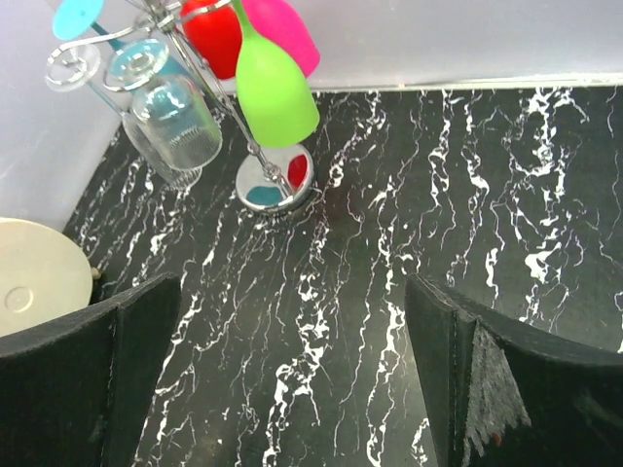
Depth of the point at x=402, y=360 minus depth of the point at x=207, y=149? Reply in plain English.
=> The point at x=402, y=360 sits 79 mm further back.
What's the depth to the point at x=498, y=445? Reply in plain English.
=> Looks like 80 mm.
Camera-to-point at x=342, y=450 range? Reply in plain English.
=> Around 458 mm.
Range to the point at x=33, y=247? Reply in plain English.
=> The point at x=33, y=247 sits about 564 mm away.
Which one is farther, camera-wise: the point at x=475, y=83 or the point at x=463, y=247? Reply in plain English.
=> The point at x=475, y=83, by depth.
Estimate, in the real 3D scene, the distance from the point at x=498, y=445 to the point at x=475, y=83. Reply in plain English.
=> About 651 mm.
